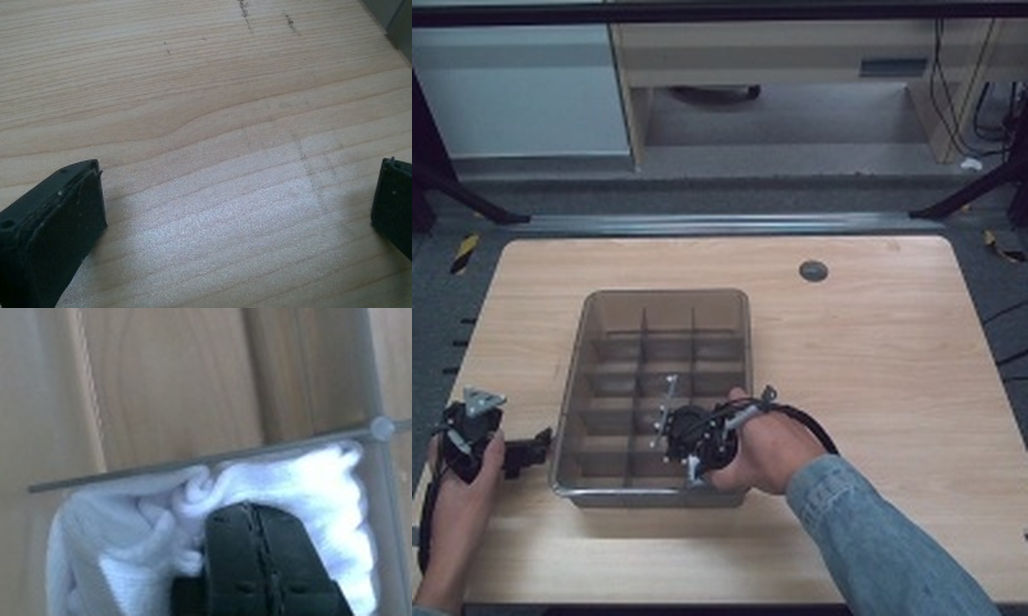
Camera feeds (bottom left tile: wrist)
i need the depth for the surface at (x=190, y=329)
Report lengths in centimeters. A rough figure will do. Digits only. 14
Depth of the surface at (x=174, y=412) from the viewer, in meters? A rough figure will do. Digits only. 0.14
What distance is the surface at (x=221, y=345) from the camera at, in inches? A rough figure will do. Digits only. 5
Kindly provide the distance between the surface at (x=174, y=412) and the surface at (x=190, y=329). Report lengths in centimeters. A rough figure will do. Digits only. 2
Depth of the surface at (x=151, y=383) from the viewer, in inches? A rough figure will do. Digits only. 5
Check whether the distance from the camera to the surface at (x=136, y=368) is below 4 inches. nope
